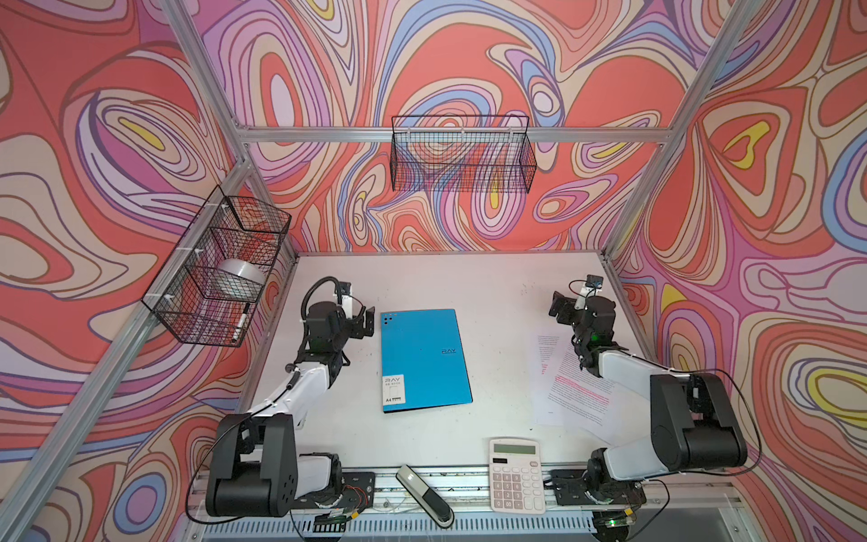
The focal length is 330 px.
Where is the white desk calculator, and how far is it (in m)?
(517, 482), 0.741 m
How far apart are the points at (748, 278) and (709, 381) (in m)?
0.40
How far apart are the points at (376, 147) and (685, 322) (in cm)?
98.7
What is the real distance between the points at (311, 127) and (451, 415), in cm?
87.3
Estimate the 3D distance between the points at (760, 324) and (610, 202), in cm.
57.6
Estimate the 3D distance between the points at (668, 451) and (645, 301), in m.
0.72
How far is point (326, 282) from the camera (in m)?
0.67
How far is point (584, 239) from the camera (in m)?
1.25
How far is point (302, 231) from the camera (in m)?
1.20
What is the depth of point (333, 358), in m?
0.67
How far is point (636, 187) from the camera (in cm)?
107.4
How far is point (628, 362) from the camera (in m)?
0.59
